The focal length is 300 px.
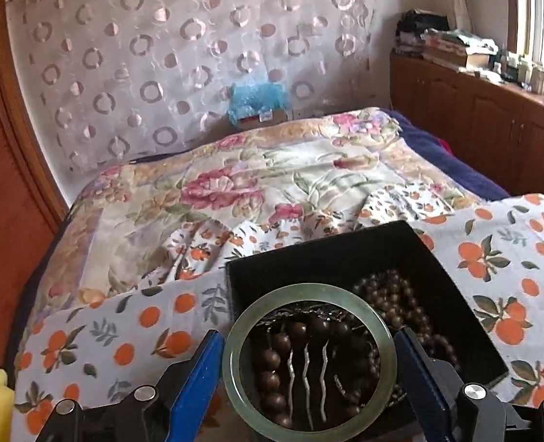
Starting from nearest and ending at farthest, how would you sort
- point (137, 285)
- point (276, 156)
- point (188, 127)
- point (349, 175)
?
1. point (137, 285)
2. point (349, 175)
3. point (276, 156)
4. point (188, 127)

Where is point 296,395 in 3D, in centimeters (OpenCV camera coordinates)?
(1.2, 10.4, 15.7)

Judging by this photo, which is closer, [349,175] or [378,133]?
[349,175]

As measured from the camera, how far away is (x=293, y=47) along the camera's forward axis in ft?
5.542

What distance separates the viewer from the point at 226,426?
0.155 m

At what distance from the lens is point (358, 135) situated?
1162mm

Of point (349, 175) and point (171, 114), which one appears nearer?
point (349, 175)

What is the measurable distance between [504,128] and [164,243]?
1514 mm

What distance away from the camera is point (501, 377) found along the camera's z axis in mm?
96

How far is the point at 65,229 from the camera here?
2.982ft

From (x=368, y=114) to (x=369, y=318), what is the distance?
1337 mm

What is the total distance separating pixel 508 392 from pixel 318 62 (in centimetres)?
200.7

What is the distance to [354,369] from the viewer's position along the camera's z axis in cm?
15.9

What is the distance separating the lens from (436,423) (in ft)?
0.182

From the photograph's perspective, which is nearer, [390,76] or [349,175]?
[349,175]

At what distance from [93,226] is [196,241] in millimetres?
473

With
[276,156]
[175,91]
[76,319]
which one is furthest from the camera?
[175,91]

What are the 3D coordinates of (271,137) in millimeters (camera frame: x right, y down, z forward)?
(-9, -346, 1207)

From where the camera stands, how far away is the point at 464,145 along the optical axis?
4.562ft

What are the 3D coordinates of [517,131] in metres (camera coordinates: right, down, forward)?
(1.108, -0.467, 0.985)

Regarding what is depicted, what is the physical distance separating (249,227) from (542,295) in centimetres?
62.7

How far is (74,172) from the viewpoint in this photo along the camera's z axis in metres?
1.772

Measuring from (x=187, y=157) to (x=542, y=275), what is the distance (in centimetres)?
123.5
